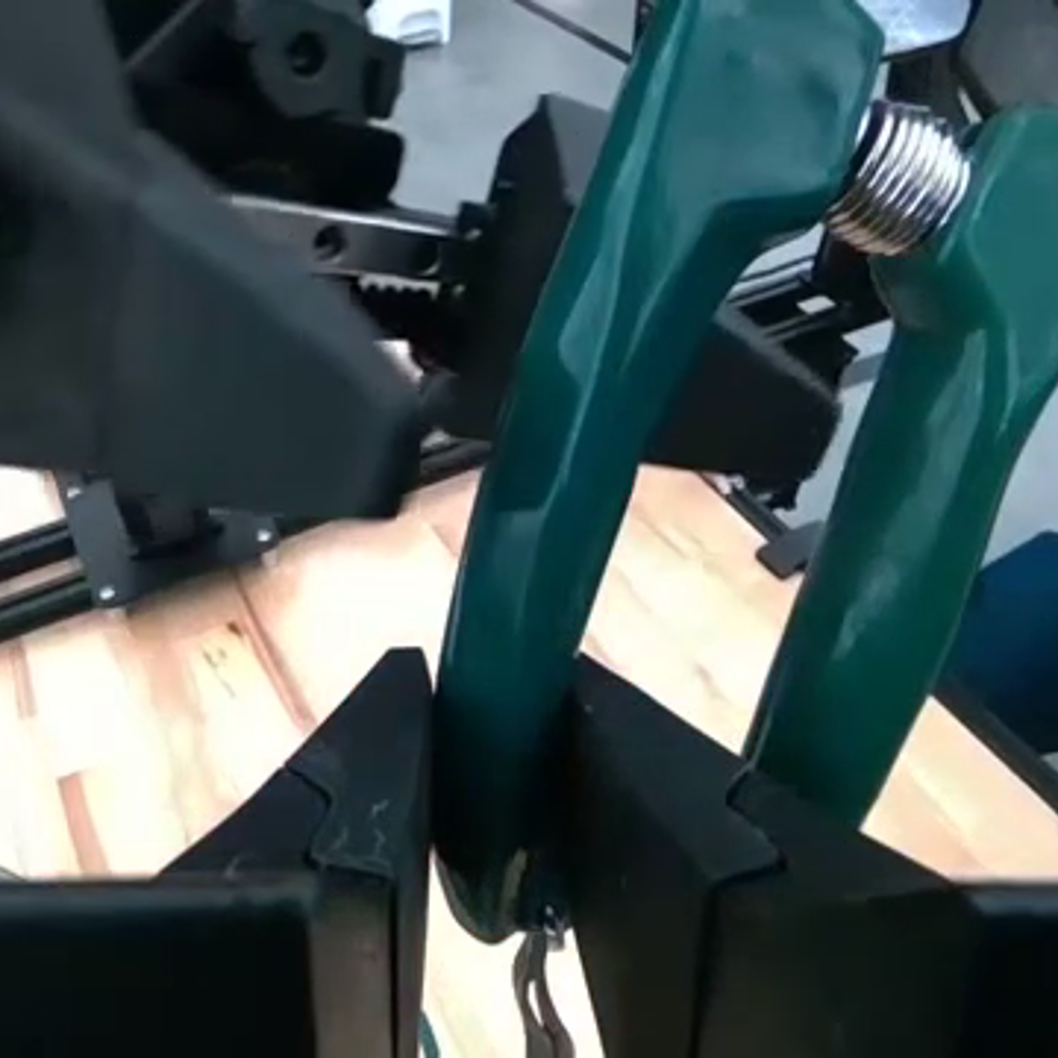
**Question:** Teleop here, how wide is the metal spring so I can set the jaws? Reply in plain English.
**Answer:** 1.0 cm or so.

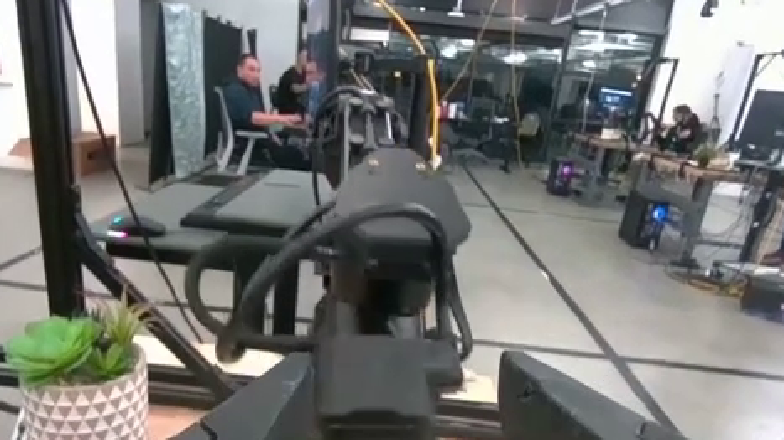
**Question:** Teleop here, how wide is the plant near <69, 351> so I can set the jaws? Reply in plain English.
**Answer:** 7.6 cm or so.

